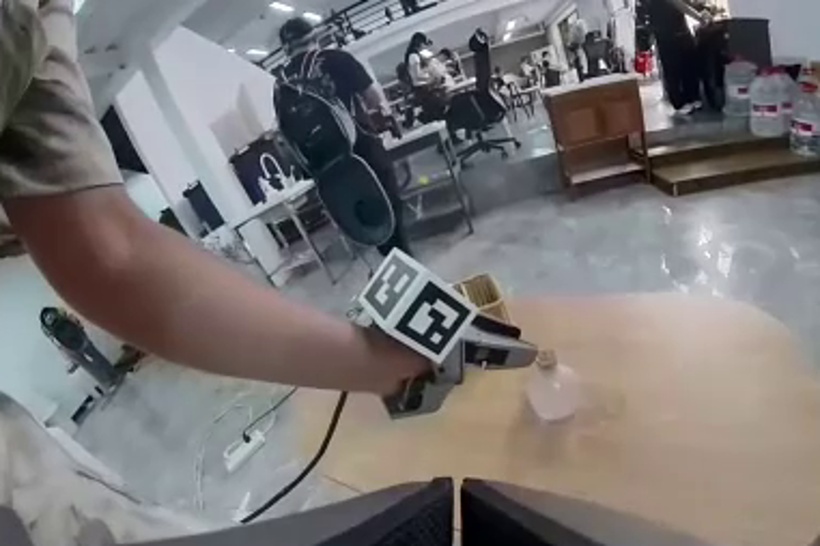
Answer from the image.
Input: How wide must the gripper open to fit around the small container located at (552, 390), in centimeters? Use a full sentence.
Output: The estimated width of the small container located at (552, 390) is 8 cm.
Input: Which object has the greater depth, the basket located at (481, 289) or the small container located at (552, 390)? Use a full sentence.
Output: Of the basket located at (481, 289) and the small container located at (552, 390), the more distant from the viewpoint is the basket.
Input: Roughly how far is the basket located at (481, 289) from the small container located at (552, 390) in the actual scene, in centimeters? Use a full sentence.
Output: The small container located at (552, 390) lies at a distance from the basket located at (481, 289) of about 31 cm.
